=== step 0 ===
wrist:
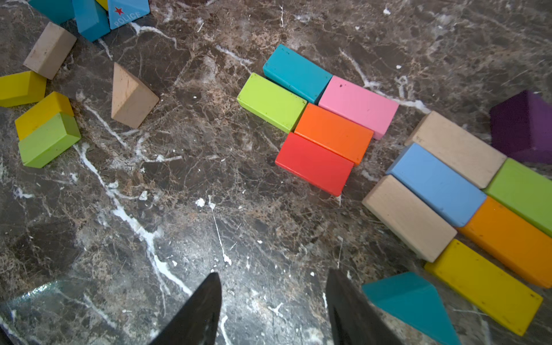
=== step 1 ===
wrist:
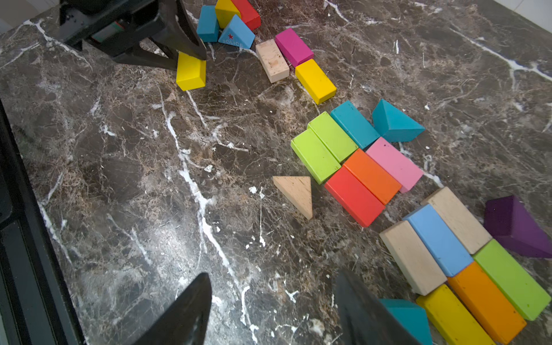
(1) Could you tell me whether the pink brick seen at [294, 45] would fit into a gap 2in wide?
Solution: Yes
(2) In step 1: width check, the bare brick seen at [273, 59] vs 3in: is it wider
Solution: No
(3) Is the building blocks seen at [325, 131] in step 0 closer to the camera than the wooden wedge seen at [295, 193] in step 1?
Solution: Yes
